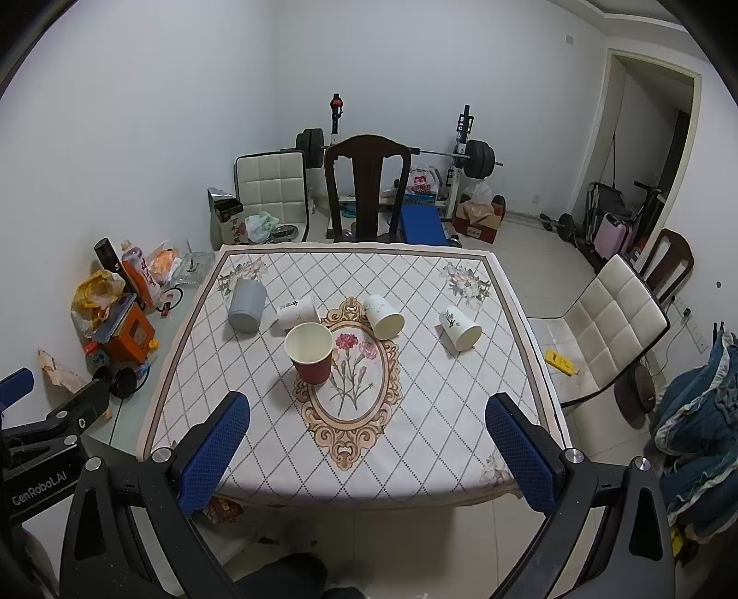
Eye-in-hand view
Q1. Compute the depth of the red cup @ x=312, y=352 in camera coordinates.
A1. around 497mm

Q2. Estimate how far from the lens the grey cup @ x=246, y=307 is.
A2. around 586mm

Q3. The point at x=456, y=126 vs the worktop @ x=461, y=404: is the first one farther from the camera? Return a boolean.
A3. true

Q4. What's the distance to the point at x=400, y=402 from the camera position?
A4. around 533mm

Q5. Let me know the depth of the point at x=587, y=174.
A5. around 2037mm

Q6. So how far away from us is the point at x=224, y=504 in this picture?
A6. around 582mm

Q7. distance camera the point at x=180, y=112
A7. around 719mm

